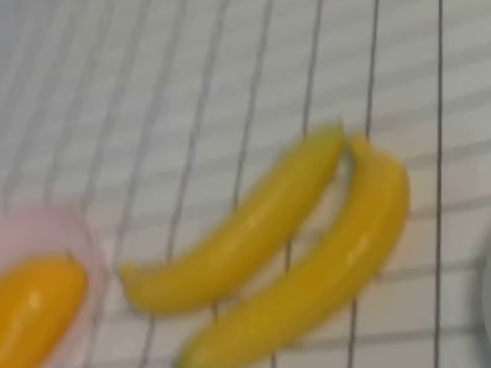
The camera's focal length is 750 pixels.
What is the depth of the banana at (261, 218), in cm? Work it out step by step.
Physical size: about 16.1 cm
Endpoints: (135, 308), (337, 165)
Size in pixels = sqrt((337 - 135)^2 + (308 - 165)^2) = 247 px
Distance from the camera = focal length * physical size / size in pixels = 750 * 16.1 / 247 = 48.9 cm
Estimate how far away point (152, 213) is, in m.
0.57
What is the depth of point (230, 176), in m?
0.55
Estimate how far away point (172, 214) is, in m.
0.56
